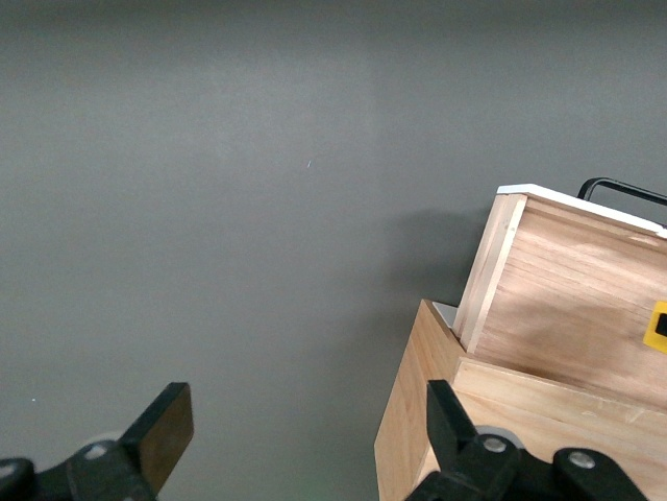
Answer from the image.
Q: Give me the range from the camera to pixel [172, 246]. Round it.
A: 0.60 m.
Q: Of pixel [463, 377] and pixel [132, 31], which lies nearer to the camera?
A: Pixel [463, 377].
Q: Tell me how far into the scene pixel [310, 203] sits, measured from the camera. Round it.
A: 0.58 m.
